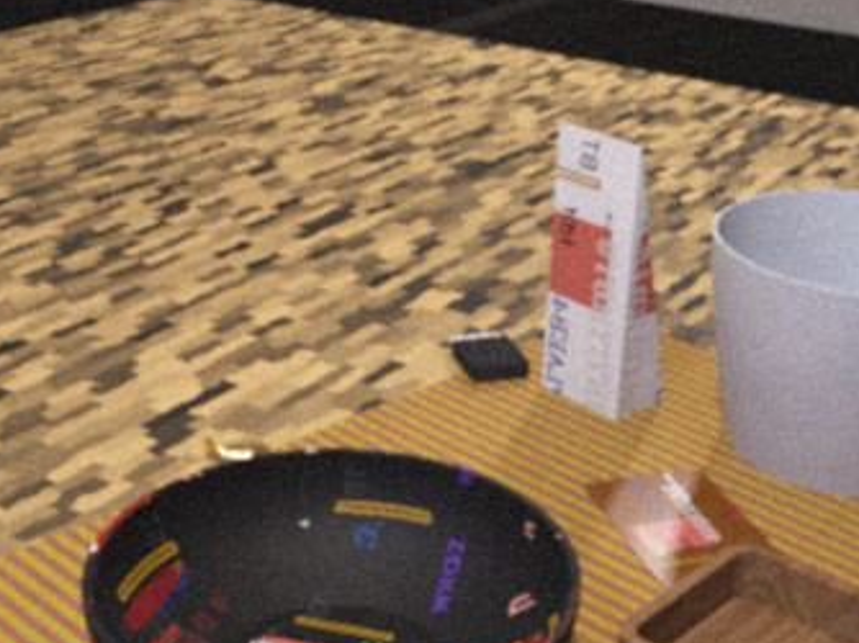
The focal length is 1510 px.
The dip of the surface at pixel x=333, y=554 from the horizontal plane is 35°.
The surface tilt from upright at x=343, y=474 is 8°.
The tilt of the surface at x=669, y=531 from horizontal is 0°.
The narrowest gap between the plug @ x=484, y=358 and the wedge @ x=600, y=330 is 0.9 centimetres.
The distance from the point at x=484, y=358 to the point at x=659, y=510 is 13.9 centimetres.
